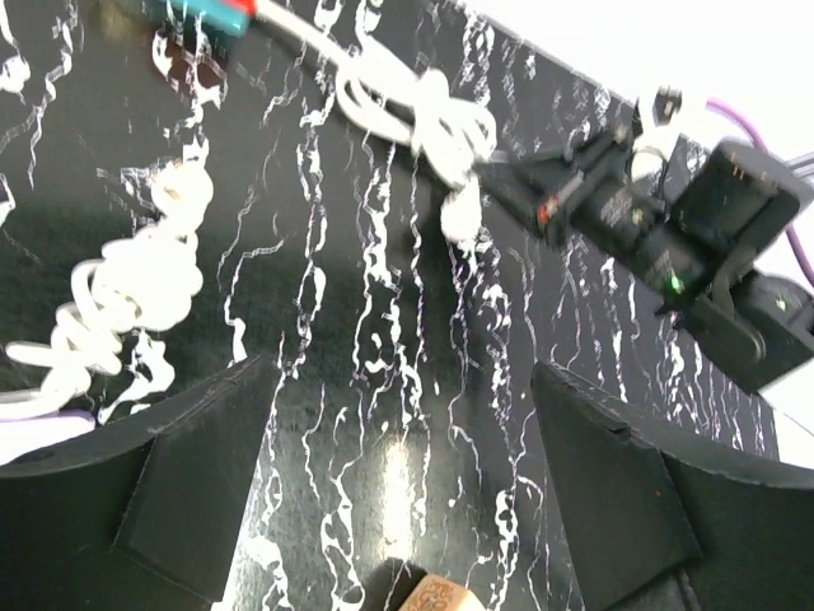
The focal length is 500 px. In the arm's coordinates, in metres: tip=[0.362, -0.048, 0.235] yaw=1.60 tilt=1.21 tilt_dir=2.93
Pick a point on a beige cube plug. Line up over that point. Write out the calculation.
Beige cube plug: pixel (436, 592)
Where the gripper would land: (225, 413)
Gap right in the picture ≈ 0.154 m
Gap up in the picture ≈ -0.121 m
Picture right, in the arm's axes = (cos(yaw), sin(yaw)) = (cos(1.60), sin(1.60)) = (-0.029, 1.000)
Picture up, in the arm's axes = (-sin(yaw), cos(yaw)) = (-1.000, -0.029)
Move = gap right × picture right + gap up × picture up = 0.154 × (-0.029, 1.000) + (-0.121) × (-1.000, -0.029) = (0.117, 0.158) m
Target = tip + move = (0.362, -0.048) + (0.117, 0.158) = (0.479, 0.110) m
Distance to move = √(0.117² + 0.158²) = 0.197 m
Lined up before the move (within 0.02 m)? 0.197 ≥ 0.02, so no
